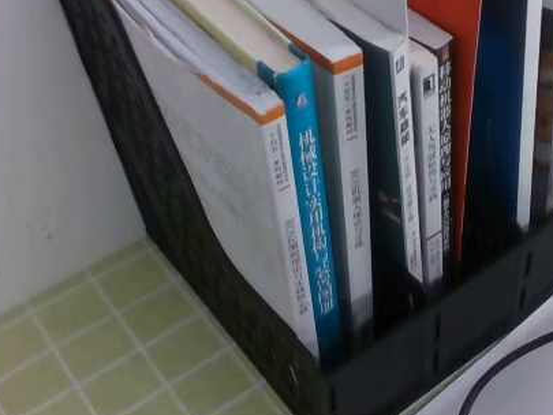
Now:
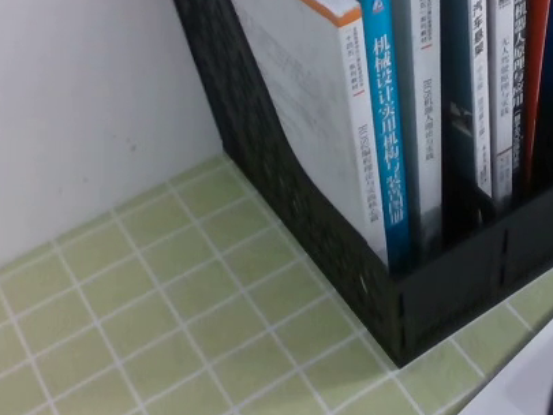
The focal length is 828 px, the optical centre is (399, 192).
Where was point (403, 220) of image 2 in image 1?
[333, 309]
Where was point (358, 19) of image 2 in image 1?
[281, 116]
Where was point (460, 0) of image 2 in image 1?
[385, 93]
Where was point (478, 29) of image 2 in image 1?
[404, 119]
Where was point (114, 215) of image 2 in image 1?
[28, 307]
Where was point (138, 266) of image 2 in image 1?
[54, 363]
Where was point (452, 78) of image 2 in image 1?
[379, 167]
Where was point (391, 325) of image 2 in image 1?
out of view
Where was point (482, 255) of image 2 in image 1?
[415, 342]
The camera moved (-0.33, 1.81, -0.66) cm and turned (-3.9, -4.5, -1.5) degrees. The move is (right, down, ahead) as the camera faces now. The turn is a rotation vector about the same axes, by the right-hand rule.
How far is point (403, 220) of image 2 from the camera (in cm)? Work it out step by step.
Same point in image 1: (333, 309)
Lens distortion: small
Without the rotation = (333, 309) rotated by (3.9, 4.5, 1.5) degrees = (396, 251)
Shift in y = 251 - 220 = 31 px
Pixels from centre = 251 - 192 = 59 px
Depth = (focal length × move down - pixels from centre × move ahead) / shift = (828 × 1.81 - 59 × (-0.66)) / 31 = (1498.68 - (-38.94)) / 31 = 1537.62 / 31 = 49.6 cm
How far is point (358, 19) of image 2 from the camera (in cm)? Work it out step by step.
Same point in image 1: (281, 116)
Lens distortion: small
Without the rotation = (281, 116) rotated by (3.9, 4.5, 1.5) degrees = (349, 57)
Shift in y = 57 - 19 = 38 px
Pixels from centre = 57 - 192 = -135 px
Depth = (focal length × move down - pixels from centre × move ahead) / shift = (828 × 1.81 - (-135) × (-0.66)) / 38 = (1498.68 - 89.1) / 38 = 1409.58 / 38 = 37.1 cm
